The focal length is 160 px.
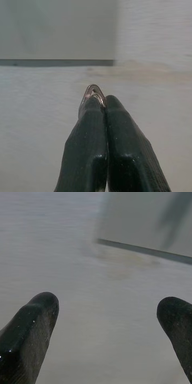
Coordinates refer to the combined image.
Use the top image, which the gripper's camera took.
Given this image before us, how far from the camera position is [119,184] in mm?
61

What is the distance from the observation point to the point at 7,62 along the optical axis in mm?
242

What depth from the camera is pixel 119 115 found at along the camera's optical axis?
0.07 metres

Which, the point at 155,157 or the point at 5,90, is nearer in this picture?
the point at 155,157

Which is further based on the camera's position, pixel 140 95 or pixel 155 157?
pixel 140 95

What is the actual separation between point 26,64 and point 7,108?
9.6 centimetres

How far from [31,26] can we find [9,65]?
7.3 centimetres

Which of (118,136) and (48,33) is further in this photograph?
(48,33)

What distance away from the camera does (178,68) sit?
236mm

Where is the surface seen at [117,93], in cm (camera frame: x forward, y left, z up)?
(25.5, -3.3, 0.5)

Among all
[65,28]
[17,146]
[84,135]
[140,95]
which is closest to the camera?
[84,135]

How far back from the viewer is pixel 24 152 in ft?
1.06

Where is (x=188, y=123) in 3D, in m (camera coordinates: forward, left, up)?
(0.272, -0.150, -0.045)

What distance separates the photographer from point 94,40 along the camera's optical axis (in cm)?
22.0

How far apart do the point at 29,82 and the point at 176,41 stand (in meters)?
0.22

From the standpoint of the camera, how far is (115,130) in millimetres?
66

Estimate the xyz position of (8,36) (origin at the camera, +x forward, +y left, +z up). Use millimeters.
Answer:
(223, 126, 86)

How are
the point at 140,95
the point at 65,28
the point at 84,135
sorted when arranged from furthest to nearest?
the point at 140,95 > the point at 65,28 > the point at 84,135

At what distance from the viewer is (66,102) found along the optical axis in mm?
267

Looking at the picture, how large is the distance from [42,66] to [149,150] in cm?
21.6

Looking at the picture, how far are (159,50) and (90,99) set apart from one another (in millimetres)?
177

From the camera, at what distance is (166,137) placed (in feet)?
0.94
